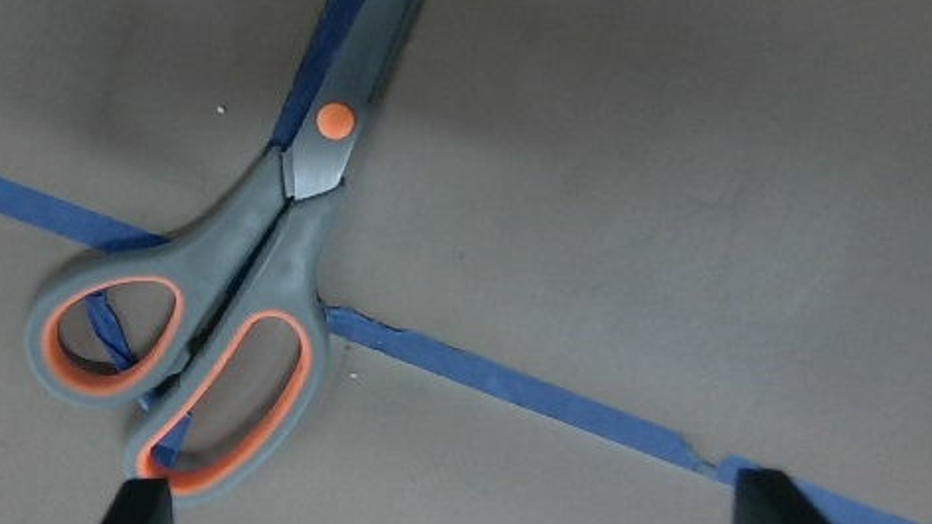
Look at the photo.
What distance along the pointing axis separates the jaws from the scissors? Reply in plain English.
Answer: The scissors is 8.1 centimetres ahead.
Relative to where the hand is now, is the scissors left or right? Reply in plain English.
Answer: Confirmed: left.
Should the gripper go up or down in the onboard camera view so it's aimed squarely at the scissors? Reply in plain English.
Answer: Shift up.
